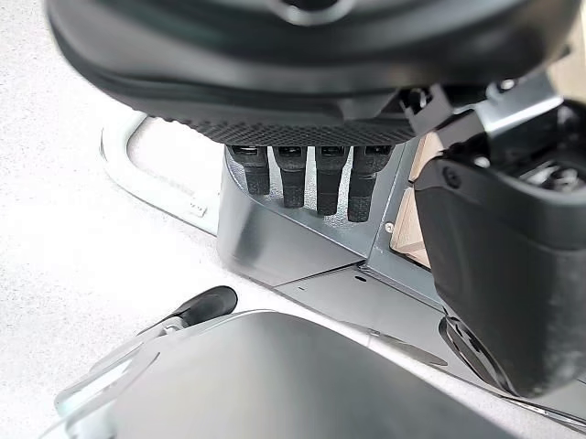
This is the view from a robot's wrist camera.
Tell me the distance between the camera and the spot at column 41, row 88. Tell me briefly.

526mm or so.

What's the range from the camera to the spot at column 252, row 388? Tell me briefly.

Its depth is about 115mm.

How much distance separates the camera from the spot at column 453, row 84? Tell me briefly.

56mm from the camera.

What depth does the camera see the spot at column 397, row 105 at? Tell me briefly.

It's roughly 65mm from the lens.

depth from camera for the spot at column 91, row 265
Tell me briefly.

Maybe 516mm.

